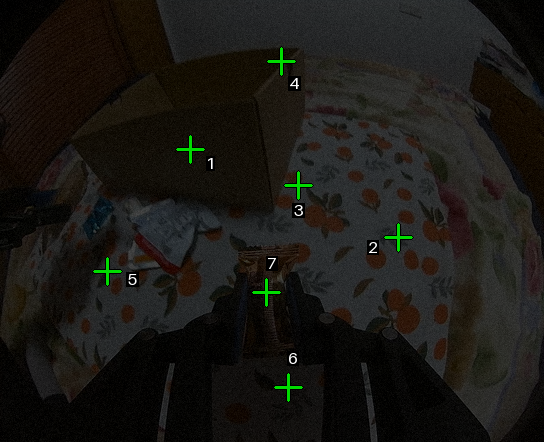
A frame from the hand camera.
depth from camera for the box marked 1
16.6 cm

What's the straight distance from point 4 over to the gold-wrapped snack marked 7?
33.5 cm

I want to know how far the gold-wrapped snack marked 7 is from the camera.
11.2 cm

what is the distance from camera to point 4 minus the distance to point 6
13.1 cm

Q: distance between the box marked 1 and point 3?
12.7 cm

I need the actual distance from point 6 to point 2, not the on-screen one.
17.5 cm

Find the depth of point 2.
18.4 cm

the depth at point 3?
23.8 cm

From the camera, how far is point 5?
20.2 cm

